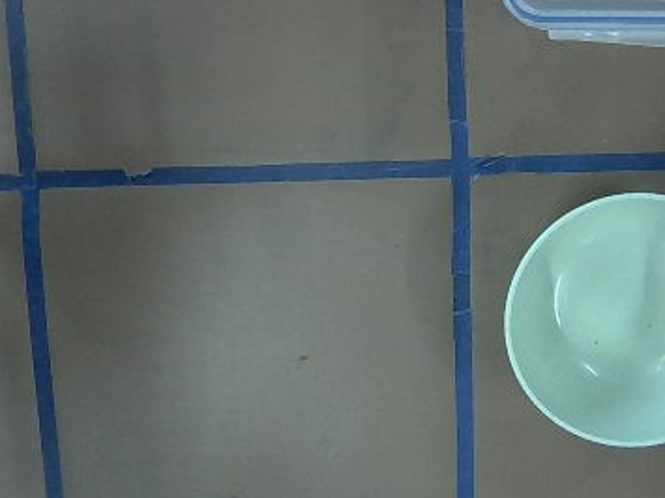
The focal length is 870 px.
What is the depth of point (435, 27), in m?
0.484
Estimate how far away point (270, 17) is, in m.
0.483
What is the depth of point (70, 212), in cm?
49.7
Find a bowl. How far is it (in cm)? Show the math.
Position in the image: (634, 313)
Endpoints: (635, 193), (635, 446)
Size in pixels = 446 - 193 = 253 px
True size ≈ 13.4 cm
Distance from the camera = focal length · true size / size in pixels = 870 · 13.4 / 253 = 46.1 cm
